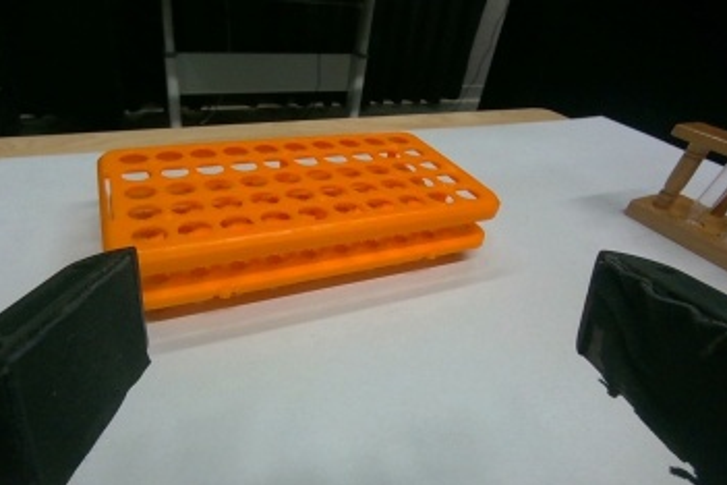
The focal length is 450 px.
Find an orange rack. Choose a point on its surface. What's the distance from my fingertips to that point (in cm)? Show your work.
Where the fingertips would meet: pixel (360, 275), depth ~ 11.2 cm
Orange rack: pixel (259, 214), depth ~ 25.5 cm
Forward = object depth - fingertip depth = 25.5 - 11.2 = 14.3 cm
Right of the fingertips ~ -4.3 cm
Down from the fingertips ~ -2.6 cm
Total distance = sqrt(forward**2 + right**2 + down**2) = sqrt(14.3**2 + (-4.3)**2 + (-2.6)**2) = 15.2 cm
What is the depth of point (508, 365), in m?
0.244
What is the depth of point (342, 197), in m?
0.281
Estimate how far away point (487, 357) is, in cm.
24.8
